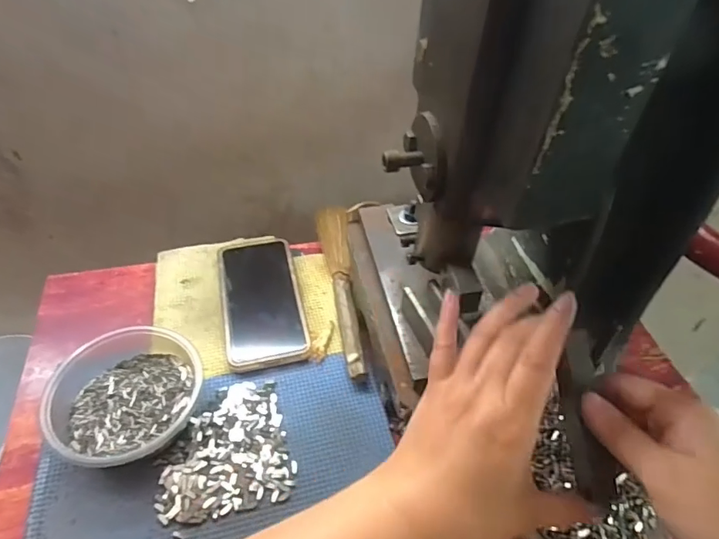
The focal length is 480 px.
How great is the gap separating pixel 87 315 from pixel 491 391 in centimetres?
41.1

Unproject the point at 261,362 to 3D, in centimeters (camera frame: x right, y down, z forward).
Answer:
(-9.0, 8.5, 44.0)

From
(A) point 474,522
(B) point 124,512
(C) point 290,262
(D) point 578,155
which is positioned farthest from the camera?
(C) point 290,262

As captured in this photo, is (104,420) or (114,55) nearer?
(104,420)

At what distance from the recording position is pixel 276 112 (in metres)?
0.591

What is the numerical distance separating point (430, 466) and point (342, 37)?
17.81 inches

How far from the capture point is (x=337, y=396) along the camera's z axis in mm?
426

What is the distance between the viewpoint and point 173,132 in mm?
615

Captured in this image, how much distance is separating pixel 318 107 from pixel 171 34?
17.6cm

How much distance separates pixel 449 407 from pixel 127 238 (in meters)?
0.657

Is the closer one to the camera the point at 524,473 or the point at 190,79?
the point at 524,473

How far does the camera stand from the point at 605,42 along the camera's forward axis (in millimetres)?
186

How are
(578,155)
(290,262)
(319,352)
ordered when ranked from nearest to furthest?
1. (578,155)
2. (319,352)
3. (290,262)

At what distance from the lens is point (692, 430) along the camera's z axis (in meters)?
0.253

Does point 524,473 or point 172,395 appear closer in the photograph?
point 524,473

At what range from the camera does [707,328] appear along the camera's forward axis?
785 mm

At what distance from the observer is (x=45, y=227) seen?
741 millimetres

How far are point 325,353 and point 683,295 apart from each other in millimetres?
632

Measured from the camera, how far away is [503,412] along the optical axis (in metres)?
0.254

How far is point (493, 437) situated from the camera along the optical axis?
9.92 inches

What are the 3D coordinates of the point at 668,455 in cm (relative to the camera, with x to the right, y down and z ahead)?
(16.1, 9.7, 25.0)

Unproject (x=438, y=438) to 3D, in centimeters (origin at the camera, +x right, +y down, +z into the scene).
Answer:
(4.5, 9.6, 27.3)

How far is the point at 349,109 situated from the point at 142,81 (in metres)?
0.244
